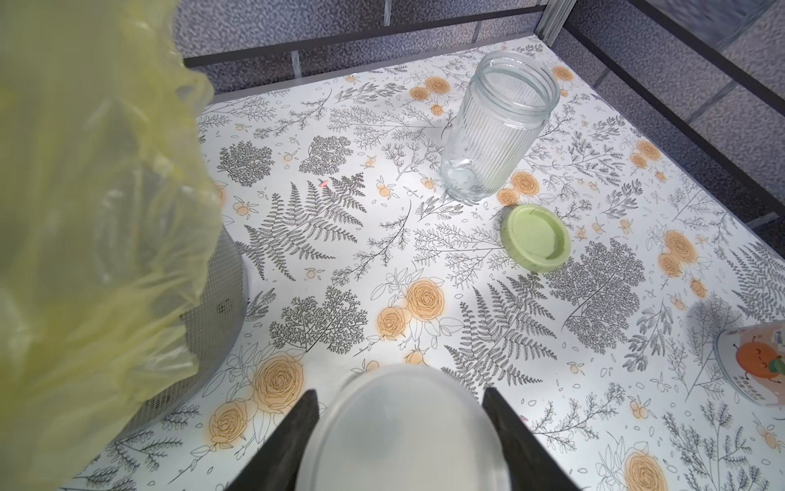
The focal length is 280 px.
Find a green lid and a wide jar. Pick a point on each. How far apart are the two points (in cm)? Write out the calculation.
Green lid: at (535, 237), depth ≈ 32.9 cm
Wide jar: at (516, 74), depth ≈ 26.6 cm
Gap in the image plane ≈ 15.5 cm
Depth gap = 32.9 - 26.6 = 6.3 cm
Total distance = √(gap in the image plane² + depth gap²) = √(15.5² + 6.3²) = 16.7 cm
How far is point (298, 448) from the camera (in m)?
0.074
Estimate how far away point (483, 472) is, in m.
0.073
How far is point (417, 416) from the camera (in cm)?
7.8
